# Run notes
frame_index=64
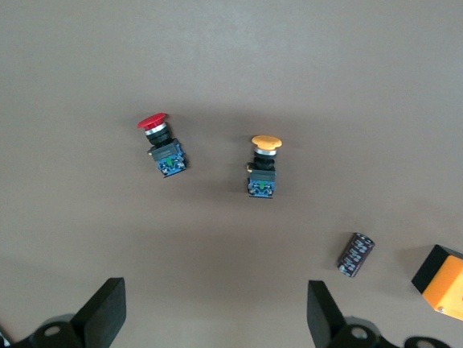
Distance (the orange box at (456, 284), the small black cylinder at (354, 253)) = 14.0 centimetres
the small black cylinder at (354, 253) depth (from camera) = 45.3 centimetres
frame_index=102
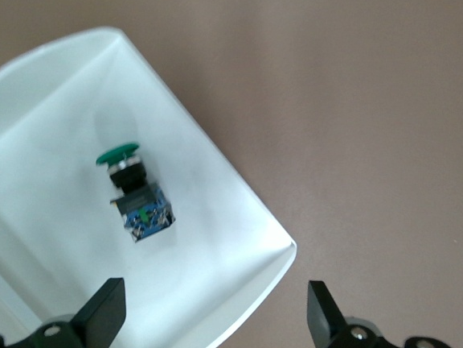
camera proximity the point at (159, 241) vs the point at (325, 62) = The point at (159, 241)
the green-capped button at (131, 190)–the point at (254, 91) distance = 18.1 centimetres
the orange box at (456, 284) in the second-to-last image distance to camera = 42.2 centimetres
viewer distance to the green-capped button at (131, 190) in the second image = 26.2 centimetres
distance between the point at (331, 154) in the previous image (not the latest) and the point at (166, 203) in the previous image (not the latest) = 24.5 centimetres
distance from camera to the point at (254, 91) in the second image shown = 35.6 centimetres
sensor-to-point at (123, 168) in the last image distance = 25.9 centimetres
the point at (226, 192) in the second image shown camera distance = 28.3 centimetres
